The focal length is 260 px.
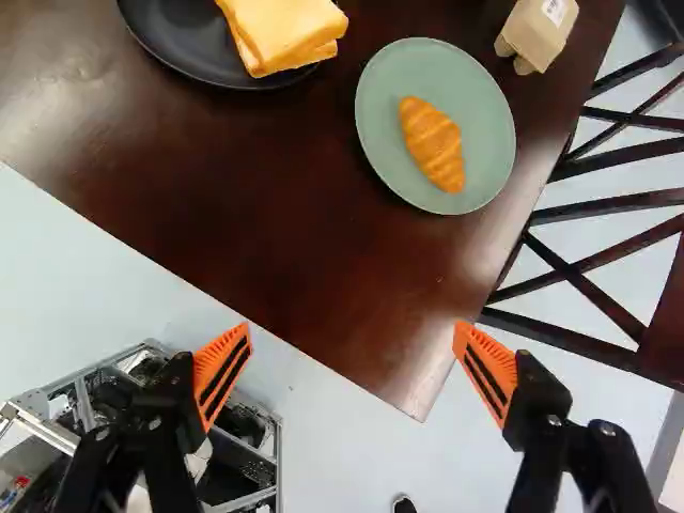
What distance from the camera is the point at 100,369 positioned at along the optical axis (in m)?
0.580

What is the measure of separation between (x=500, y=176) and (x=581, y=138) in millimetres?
1584

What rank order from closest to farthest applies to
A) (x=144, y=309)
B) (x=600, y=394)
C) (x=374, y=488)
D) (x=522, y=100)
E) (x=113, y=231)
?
(x=113, y=231) → (x=522, y=100) → (x=144, y=309) → (x=374, y=488) → (x=600, y=394)

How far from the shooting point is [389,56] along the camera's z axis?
0.341m

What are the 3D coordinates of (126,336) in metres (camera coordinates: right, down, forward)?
(-0.756, 0.231, 0.845)

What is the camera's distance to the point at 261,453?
691mm

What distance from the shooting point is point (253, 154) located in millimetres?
303

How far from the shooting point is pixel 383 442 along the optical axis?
109.0cm

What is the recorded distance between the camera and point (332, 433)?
1.033 meters

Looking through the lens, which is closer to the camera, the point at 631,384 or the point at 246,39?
the point at 246,39

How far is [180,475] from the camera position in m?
0.086

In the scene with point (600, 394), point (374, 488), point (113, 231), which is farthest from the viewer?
point (600, 394)

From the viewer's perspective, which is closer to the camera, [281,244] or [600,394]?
[281,244]

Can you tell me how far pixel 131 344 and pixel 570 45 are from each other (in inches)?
54.82

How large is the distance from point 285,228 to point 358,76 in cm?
23.4

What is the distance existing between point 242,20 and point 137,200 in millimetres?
222

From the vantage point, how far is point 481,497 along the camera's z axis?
120.6 cm

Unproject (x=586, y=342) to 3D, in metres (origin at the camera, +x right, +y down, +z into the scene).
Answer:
(0.386, 0.124, 0.414)

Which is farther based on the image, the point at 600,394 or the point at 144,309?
the point at 600,394

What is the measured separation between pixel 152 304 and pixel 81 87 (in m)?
0.792

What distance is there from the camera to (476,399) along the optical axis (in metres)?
1.220

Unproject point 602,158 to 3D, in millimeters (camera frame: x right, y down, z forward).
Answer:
(629, -274, 625)

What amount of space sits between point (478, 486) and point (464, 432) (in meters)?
0.286
